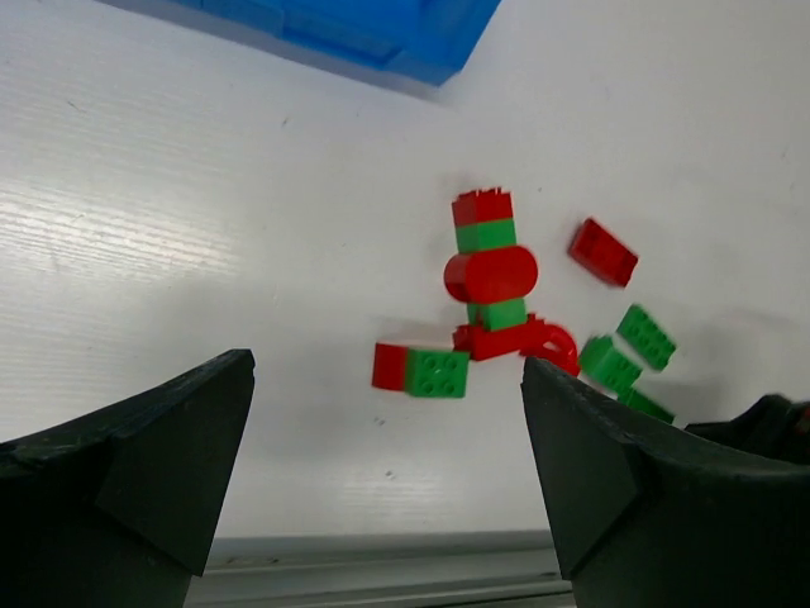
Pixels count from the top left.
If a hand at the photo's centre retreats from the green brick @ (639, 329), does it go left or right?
left

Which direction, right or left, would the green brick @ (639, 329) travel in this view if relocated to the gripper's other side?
left

